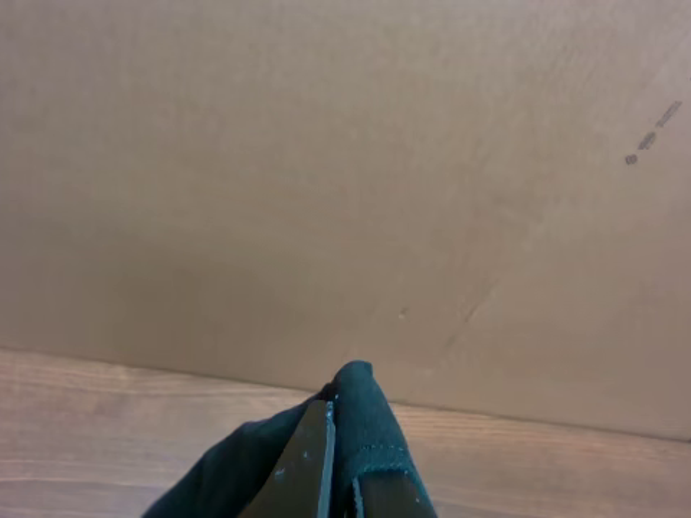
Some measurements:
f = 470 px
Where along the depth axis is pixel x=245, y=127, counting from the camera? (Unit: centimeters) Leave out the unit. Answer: 44.4
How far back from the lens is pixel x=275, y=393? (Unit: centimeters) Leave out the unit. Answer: 72.4
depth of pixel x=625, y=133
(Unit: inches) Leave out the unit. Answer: 19.7
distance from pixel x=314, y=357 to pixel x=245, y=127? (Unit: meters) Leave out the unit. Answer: 0.374
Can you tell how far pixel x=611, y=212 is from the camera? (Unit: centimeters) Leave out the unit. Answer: 57.2
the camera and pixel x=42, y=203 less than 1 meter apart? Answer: yes
